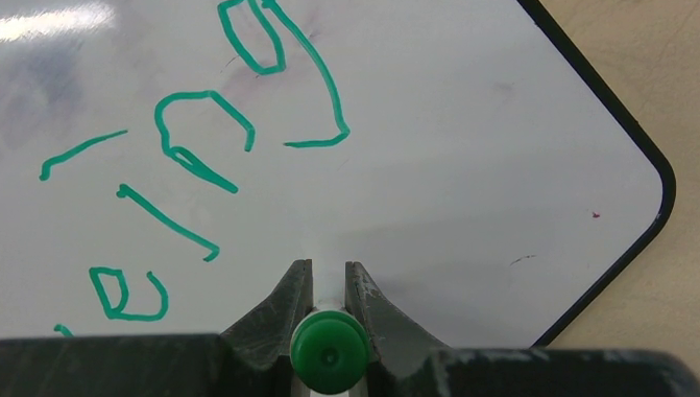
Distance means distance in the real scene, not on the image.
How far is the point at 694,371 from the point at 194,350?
23.2 centimetres

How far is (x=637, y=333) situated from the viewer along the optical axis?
209 mm

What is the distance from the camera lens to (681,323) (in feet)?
0.66

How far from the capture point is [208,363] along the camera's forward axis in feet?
0.12

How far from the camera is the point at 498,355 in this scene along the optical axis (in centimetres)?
3.9

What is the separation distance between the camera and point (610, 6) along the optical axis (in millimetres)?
267

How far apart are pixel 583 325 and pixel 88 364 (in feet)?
0.76

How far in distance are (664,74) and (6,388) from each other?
29.2 centimetres

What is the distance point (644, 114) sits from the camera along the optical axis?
238 mm

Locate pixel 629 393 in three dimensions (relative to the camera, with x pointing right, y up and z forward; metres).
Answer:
(0.023, -0.016, 0.037)

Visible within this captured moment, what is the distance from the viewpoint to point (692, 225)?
0.21 m

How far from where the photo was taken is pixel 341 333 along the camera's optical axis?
80 millimetres

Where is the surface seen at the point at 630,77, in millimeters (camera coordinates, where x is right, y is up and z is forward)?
(152, 65, 247)

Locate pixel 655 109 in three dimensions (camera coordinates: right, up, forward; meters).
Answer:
(0.158, 0.046, 0.236)

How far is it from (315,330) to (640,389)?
2.05 inches

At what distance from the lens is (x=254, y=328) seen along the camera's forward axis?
92 mm
